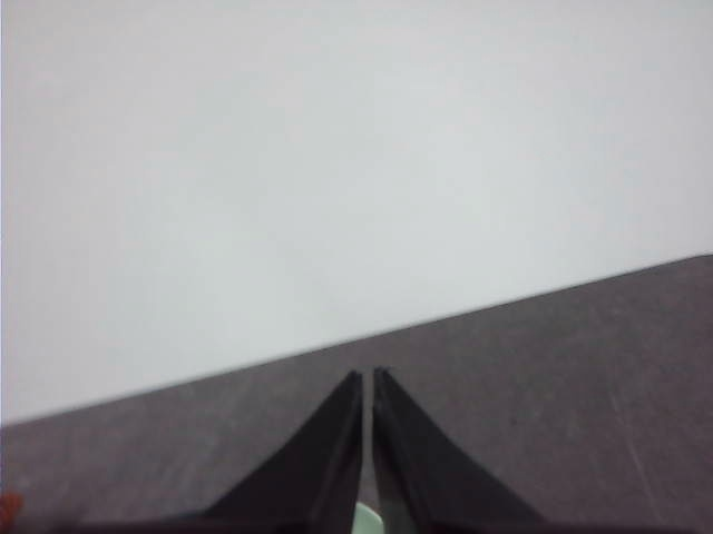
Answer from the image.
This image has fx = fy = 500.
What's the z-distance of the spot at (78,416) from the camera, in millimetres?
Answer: 787 mm
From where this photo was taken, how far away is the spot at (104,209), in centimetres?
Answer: 70.9 cm
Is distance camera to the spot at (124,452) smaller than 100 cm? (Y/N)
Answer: Y
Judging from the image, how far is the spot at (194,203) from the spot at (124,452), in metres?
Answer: 0.336 m
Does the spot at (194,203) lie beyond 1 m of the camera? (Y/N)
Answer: N
